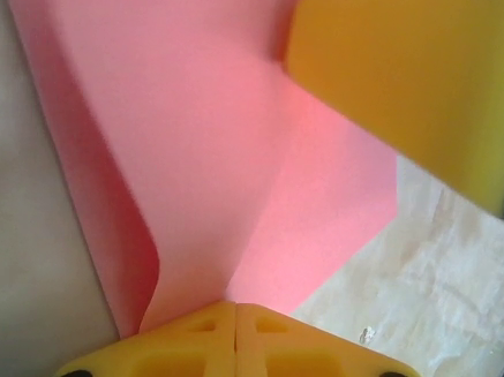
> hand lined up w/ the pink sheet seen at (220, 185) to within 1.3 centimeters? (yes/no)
no
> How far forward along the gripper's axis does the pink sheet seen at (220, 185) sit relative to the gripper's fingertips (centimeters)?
0.6 centimeters ahead.
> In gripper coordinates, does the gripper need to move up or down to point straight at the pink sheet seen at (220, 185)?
It's up.
